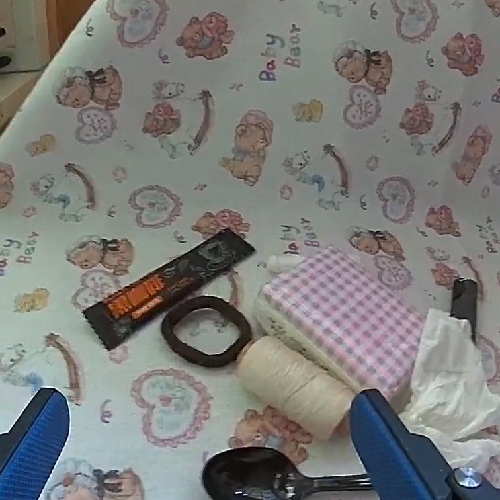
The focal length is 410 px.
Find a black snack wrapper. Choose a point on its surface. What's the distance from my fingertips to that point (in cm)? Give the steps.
Where the fingertips would meet: pixel (207, 388), depth ≈ 13.1 cm
Black snack wrapper: pixel (170, 288), depth ≈ 19.6 cm
Ahead = object depth - fingertip depth = 19.6 - 13.1 = 6.5 cm
Right of the fingertips ≈ -1.8 cm
Down from the fingertips ≈ -3.2 cm
Straight-line distance = √(ahead² + right² + down²) = √(6.5² + (-1.8)² + (-3.2)²) = 7.5 cm
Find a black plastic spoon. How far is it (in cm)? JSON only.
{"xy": [258, 493], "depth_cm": 12.8}
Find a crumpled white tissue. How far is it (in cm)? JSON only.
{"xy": [453, 383], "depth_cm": 14.4}
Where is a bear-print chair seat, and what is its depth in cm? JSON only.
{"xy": [185, 185], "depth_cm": 25.4}
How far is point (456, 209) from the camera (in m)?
0.27
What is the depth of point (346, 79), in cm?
21.5
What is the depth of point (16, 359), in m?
0.17
